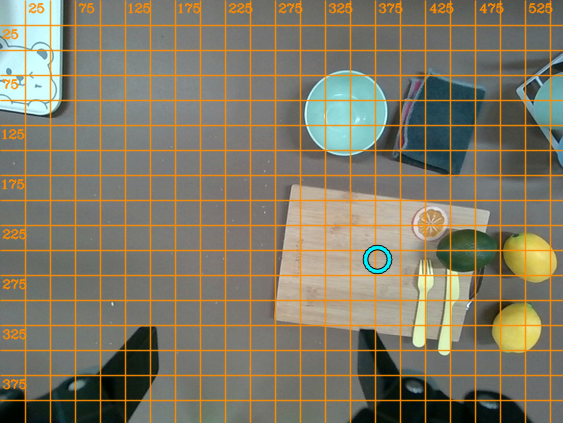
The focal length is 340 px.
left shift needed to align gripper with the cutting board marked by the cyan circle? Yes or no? no
